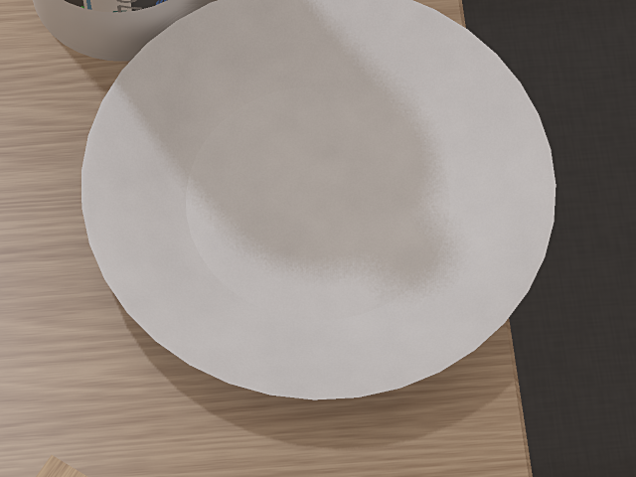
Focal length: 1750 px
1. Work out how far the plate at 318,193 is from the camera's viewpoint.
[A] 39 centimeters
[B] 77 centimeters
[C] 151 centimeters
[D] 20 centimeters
[B] 77 centimeters
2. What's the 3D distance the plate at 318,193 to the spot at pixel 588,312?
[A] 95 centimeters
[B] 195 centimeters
[A] 95 centimeters
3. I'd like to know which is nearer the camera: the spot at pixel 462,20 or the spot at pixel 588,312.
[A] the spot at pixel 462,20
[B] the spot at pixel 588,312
[A] the spot at pixel 462,20
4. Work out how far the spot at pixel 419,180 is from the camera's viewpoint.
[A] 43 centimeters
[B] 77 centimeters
[B] 77 centimeters
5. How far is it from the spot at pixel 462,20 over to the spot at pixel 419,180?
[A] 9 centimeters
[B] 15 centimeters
[A] 9 centimeters
